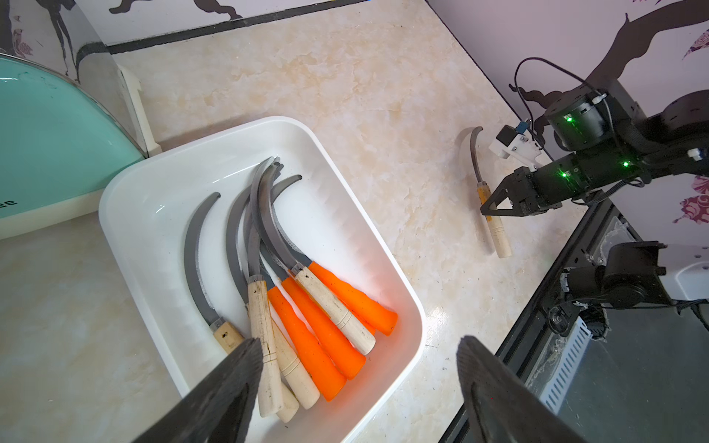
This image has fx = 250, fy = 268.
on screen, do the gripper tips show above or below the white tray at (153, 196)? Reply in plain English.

The gripper tips appear below the white tray at (153, 196) in the image.

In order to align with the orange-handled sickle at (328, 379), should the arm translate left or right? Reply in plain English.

For alignment with the orange-handled sickle at (328, 379), the direction of travel is left.

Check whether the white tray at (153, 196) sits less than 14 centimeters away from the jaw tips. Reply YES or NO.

NO.

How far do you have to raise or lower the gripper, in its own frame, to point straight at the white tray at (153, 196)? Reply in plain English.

In gripper coordinates, the vertical correction needed to align with the white tray at (153, 196) is 1.2 inches down.

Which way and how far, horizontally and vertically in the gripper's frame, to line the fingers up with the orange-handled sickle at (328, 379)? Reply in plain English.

In the end effector's frame, pointing the fingers straight at the orange-handled sickle at (328, 379) calls for a shift of 1.3 inches left and 8.5 inches down.

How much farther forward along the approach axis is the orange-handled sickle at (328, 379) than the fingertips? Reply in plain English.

Projected onto the approach axis, the distance from the fingertips to the orange-handled sickle at (328, 379) comes to 4.7 inches.

